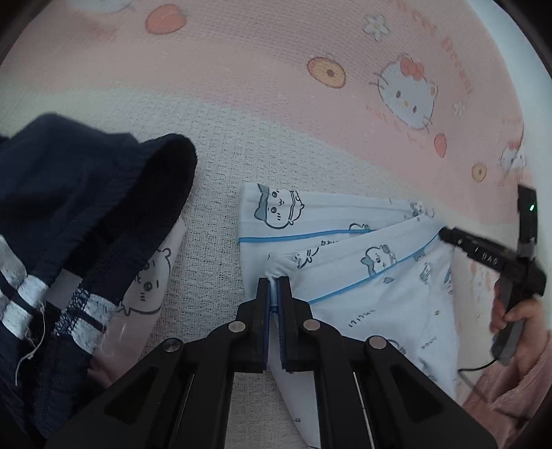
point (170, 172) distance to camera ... 114 millimetres
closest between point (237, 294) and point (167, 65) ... Point (237, 294)
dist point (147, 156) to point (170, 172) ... 20 millimetres
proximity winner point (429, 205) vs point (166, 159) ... Point (166, 159)
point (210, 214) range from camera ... 139 millimetres
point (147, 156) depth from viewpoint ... 96 millimetres
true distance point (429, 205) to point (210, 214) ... 320 millimetres
